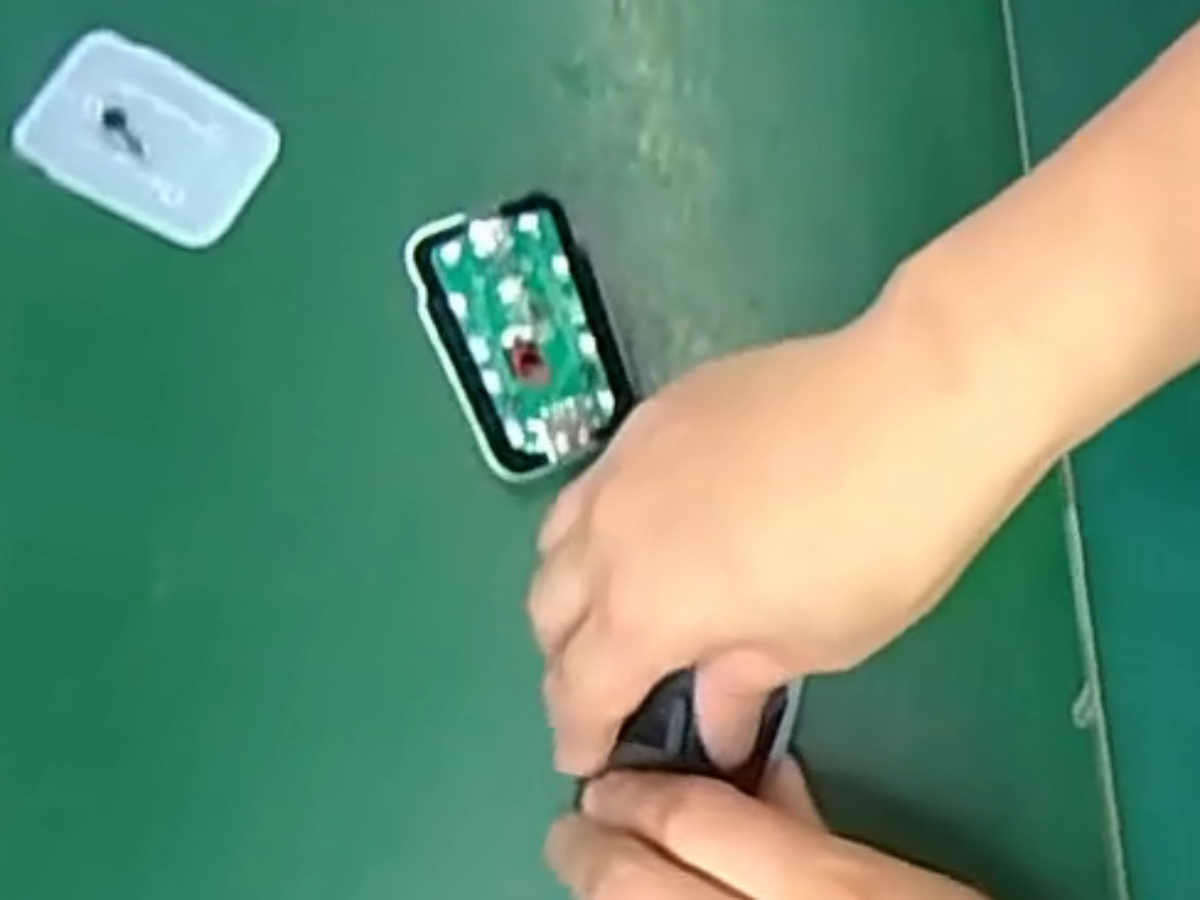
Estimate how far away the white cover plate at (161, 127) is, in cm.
43.4
